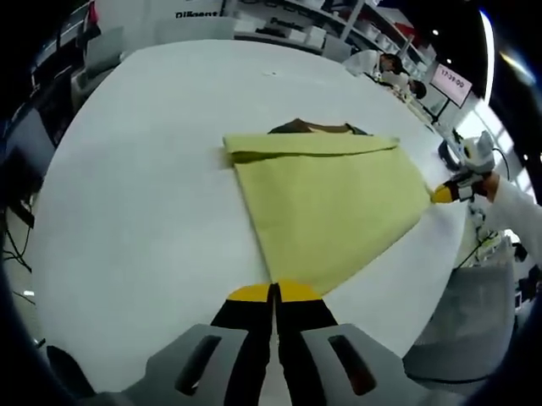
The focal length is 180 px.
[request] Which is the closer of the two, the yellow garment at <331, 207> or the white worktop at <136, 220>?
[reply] white worktop
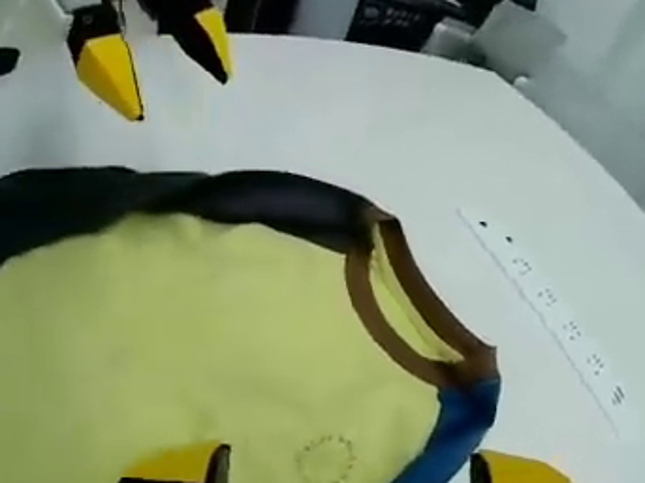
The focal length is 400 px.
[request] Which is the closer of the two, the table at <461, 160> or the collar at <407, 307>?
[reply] collar
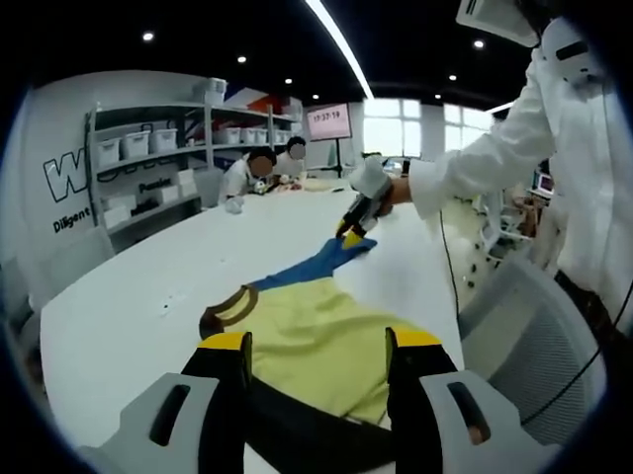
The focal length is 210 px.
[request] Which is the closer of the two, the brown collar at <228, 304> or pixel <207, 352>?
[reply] pixel <207, 352>
